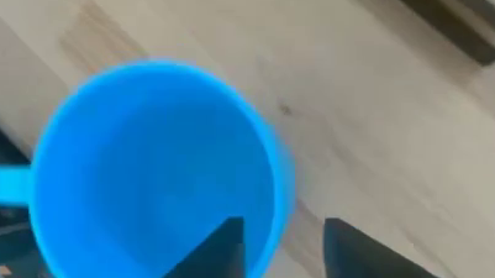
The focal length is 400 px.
Which way in the image should the handle at (6, 179) be dragged so it ends up nearer the bright blue mug at (161, 157), left or right? Right.
If a robot mixed up left and right and fetched what it thought was the right one of the bright blue mug at (161, 157) and the handle at (6, 179) in this image, which would it bring, the handle at (6, 179) or the bright blue mug at (161, 157)? The handle.
